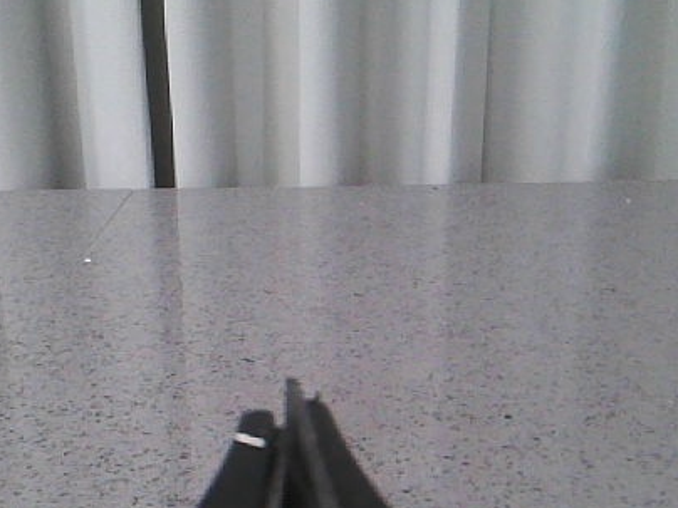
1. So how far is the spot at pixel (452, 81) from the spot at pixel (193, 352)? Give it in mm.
398 millimeters
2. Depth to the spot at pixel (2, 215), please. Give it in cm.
65.8 centimeters
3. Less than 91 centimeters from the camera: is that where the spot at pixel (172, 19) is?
Yes
